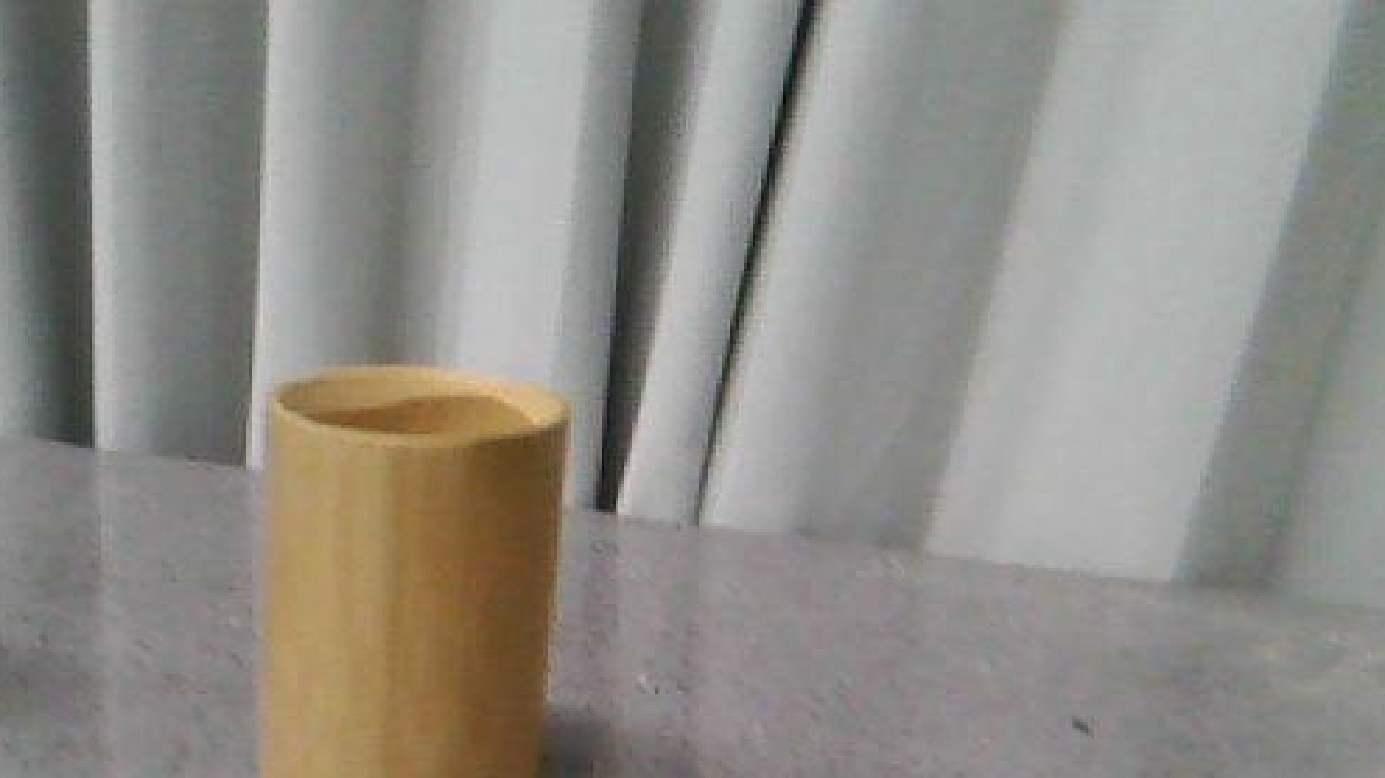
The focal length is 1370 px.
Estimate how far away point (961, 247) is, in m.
0.676
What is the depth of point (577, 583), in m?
0.603
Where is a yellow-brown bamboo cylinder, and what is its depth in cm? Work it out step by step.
Location: (415, 477)
Endpoints: (261, 621), (549, 630)
Apparent size = √((549 − 261)² + (630 − 621)²) = 288 px
True size ≈ 7.5 cm
Depth = focal length × true size ÷ apparent size = 1370 × 7.5 ÷ 288 = 35.7 cm
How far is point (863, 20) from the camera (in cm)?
61.5
